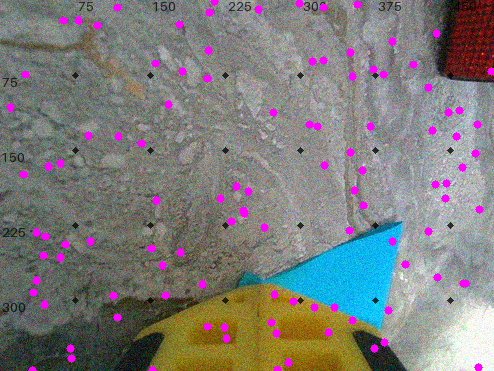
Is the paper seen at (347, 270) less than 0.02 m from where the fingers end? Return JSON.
{"estimate": false}
